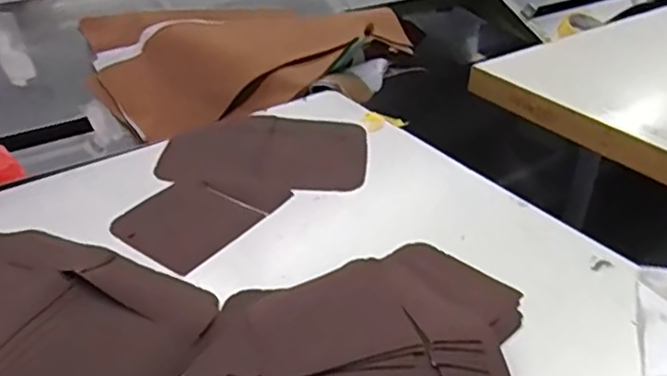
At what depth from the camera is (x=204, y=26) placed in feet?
2.710

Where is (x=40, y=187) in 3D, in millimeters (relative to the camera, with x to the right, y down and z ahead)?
(-256, 0, 544)

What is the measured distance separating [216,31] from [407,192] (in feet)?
1.264

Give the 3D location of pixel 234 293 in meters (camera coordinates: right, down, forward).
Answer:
(-0.069, 0.074, 0.438)

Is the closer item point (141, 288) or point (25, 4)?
point (141, 288)

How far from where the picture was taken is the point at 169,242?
0.488 metres

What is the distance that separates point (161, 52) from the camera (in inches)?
31.76

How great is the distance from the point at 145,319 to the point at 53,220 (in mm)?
150

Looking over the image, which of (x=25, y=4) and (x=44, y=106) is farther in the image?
(x=25, y=4)

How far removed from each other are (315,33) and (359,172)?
0.347 meters

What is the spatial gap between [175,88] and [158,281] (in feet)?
1.340

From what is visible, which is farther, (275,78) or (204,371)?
(275,78)

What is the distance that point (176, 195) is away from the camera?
0.537 m

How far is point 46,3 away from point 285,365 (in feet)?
2.243

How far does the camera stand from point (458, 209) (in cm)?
62.1

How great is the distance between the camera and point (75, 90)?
741 mm

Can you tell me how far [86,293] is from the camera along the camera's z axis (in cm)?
41.6

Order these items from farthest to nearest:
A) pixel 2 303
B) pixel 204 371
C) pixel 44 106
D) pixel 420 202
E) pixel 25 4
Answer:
pixel 25 4
pixel 44 106
pixel 420 202
pixel 2 303
pixel 204 371

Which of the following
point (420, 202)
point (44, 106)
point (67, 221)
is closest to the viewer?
point (67, 221)

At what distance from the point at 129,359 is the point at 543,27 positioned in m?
1.014

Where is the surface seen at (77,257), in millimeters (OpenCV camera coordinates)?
(-180, 49, 440)

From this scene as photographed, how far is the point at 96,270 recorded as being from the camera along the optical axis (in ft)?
1.408

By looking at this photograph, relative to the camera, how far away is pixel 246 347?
1.241ft
